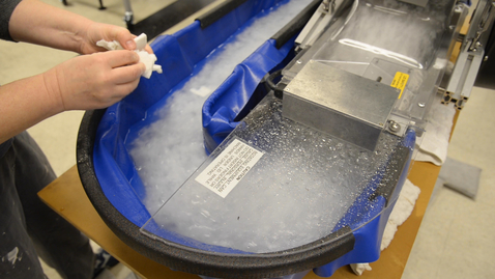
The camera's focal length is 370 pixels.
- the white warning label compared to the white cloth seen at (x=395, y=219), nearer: the white warning label
